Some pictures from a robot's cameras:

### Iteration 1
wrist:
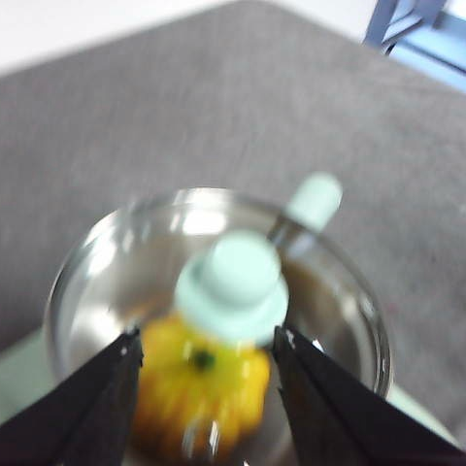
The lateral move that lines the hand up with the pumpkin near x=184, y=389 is 1.3 cm left.
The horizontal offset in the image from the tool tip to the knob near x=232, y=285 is 0.8 cm right.
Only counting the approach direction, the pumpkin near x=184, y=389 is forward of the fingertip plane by 6.0 cm.

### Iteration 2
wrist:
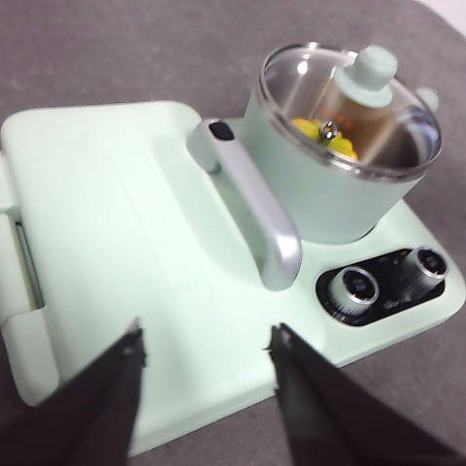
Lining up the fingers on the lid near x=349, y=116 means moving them 11.2 cm right and 3.5 cm up.
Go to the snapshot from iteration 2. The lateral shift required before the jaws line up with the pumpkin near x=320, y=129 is 9.0 cm right.
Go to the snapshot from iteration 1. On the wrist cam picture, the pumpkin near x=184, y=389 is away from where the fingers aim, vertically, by 6.8 cm down.
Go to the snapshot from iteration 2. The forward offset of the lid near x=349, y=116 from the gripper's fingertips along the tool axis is 26.5 cm.
